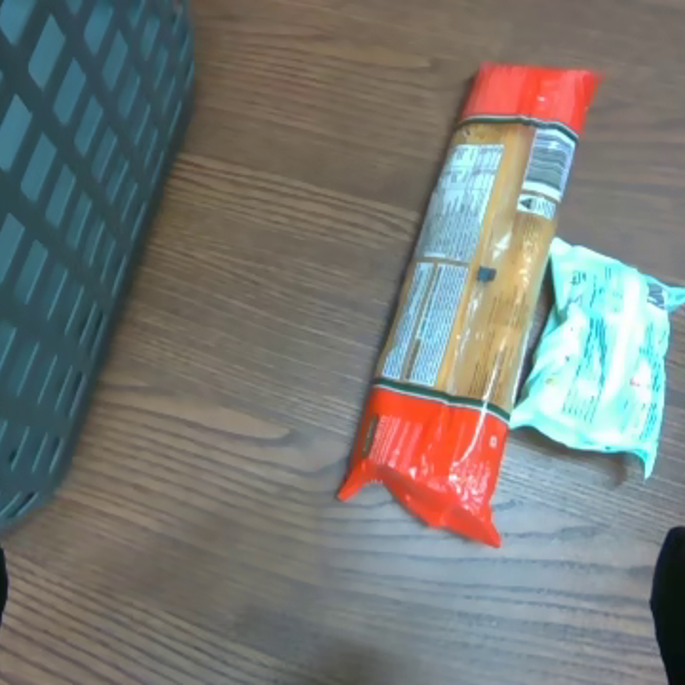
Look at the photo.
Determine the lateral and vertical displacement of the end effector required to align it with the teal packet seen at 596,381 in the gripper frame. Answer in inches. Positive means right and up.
6.0, -3.7
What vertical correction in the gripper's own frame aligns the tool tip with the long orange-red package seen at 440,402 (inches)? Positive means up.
-4.0
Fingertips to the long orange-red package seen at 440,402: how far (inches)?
9.7
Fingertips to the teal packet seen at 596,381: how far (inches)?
11.3
